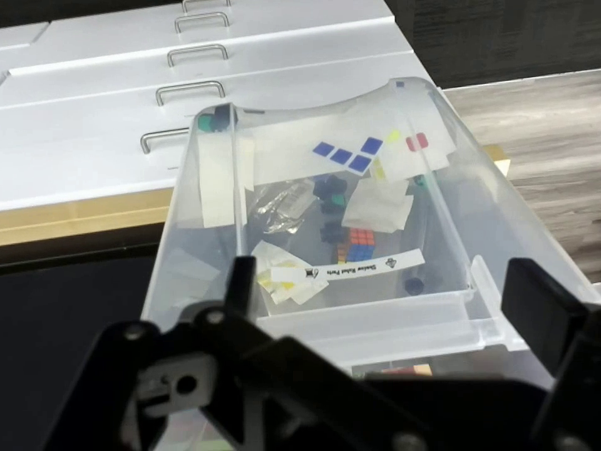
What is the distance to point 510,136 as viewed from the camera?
64.13 inches

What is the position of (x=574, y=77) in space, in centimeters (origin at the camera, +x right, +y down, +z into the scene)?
(88.3, -47.6, 149.6)

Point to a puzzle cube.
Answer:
(359, 243)

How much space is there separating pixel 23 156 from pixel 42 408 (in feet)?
1.348

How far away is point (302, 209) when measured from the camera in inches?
14.30

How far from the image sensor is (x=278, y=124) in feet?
1.393

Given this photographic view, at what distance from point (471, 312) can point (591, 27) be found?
1533 millimetres

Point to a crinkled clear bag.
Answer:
(287, 203)

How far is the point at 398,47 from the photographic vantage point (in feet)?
2.700

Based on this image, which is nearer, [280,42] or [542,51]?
[280,42]

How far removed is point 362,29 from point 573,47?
90.3 centimetres

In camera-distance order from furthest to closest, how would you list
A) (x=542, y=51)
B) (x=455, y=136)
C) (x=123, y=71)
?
(x=542, y=51) → (x=123, y=71) → (x=455, y=136)

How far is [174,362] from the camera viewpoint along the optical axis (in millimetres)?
109

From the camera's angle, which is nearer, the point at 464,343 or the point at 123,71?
the point at 464,343

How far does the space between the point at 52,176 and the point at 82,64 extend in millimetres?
391

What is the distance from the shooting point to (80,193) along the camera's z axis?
1.955 ft

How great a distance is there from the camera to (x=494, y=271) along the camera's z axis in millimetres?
259

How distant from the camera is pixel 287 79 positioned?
2.533 ft

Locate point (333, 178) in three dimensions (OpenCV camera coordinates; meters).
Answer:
(0.027, -0.039, 0.376)
